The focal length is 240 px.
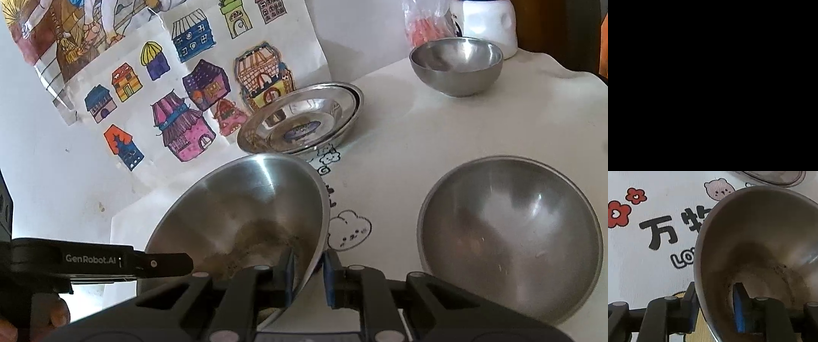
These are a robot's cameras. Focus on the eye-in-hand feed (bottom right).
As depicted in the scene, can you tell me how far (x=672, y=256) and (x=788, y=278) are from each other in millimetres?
113

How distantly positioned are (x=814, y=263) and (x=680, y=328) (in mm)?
162

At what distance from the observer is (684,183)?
261 mm

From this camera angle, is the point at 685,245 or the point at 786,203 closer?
the point at 786,203

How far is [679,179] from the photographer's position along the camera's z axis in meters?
0.261

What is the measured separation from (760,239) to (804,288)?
0.217 feet

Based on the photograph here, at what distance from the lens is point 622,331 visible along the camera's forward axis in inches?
3.26

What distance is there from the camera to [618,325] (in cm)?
8.1

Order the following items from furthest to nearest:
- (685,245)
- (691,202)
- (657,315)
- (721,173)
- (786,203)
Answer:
1. (721,173)
2. (691,202)
3. (685,245)
4. (786,203)
5. (657,315)

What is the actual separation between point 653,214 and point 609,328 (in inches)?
6.69

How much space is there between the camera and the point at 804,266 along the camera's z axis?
21.9cm

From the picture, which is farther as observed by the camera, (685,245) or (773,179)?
(773,179)

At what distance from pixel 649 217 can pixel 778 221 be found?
12.3 centimetres

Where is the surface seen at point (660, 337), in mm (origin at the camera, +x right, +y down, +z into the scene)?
(-17, 27, 73)

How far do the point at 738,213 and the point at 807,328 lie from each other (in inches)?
4.70

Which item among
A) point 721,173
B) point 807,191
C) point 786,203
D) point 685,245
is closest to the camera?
point 786,203

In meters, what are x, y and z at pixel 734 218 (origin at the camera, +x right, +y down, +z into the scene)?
(0.017, -0.030, 0.186)

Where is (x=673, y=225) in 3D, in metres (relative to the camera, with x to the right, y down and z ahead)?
(-0.040, -0.030, 0.232)

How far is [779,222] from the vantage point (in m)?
0.207

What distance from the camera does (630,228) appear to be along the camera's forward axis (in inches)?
8.37

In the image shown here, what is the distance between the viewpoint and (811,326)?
8.2 cm

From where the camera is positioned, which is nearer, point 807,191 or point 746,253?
point 746,253

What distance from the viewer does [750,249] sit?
0.210m
